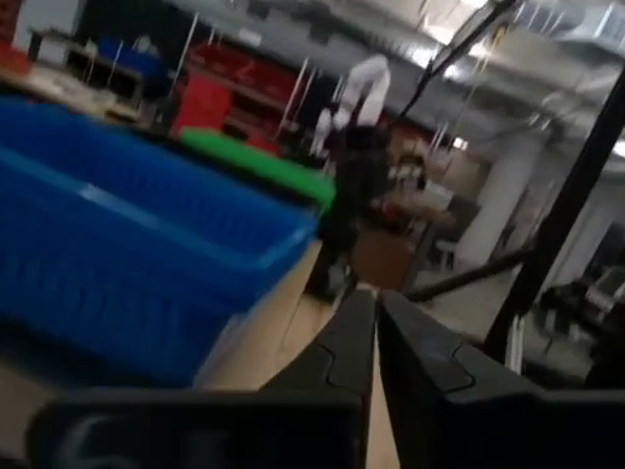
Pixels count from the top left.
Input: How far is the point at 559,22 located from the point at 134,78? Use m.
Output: 4.08m or so.
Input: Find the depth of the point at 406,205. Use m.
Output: It's about 2.37m away.
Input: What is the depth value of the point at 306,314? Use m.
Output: About 0.68m.
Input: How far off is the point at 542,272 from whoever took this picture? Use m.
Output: It's about 0.73m away.
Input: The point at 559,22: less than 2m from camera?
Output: No
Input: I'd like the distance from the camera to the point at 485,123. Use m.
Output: Close to 4.61m.
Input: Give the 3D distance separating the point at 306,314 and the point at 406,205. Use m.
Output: approx 1.80m
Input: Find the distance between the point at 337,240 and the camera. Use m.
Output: Maybe 0.76m.
